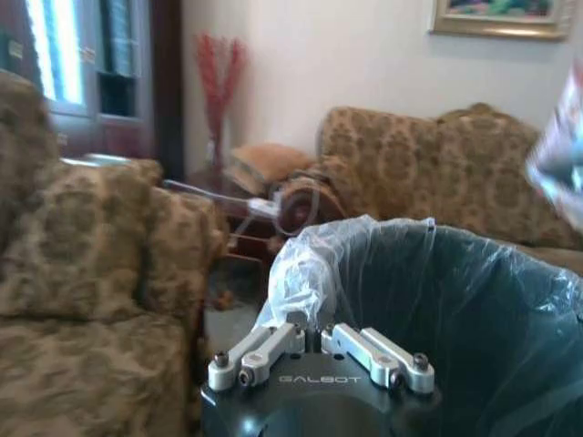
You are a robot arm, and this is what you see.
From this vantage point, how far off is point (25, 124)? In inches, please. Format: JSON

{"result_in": 40.4}

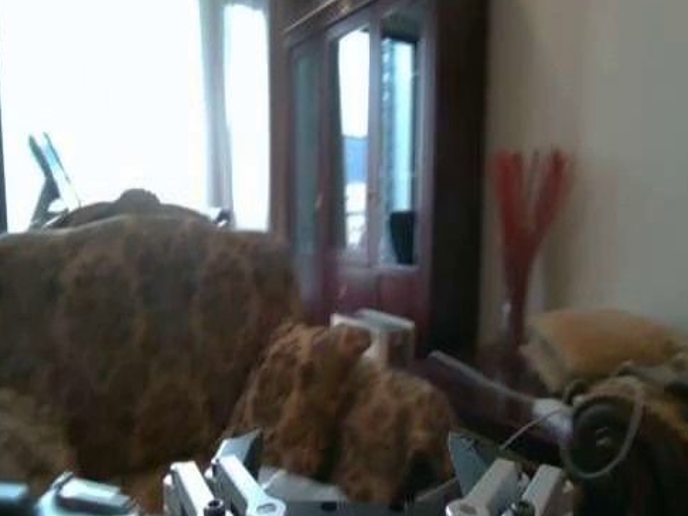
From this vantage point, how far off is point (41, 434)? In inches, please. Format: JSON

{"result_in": 42.4}

